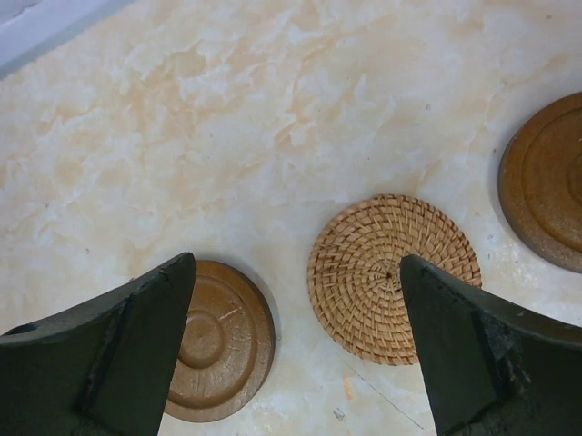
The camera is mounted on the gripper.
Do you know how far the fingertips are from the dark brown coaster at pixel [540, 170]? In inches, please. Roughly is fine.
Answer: about 6 in
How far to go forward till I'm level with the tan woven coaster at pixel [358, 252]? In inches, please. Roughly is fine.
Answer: about 2 in
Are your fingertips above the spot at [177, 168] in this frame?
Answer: no
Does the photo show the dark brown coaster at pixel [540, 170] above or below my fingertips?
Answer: above
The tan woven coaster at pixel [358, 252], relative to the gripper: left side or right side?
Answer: right
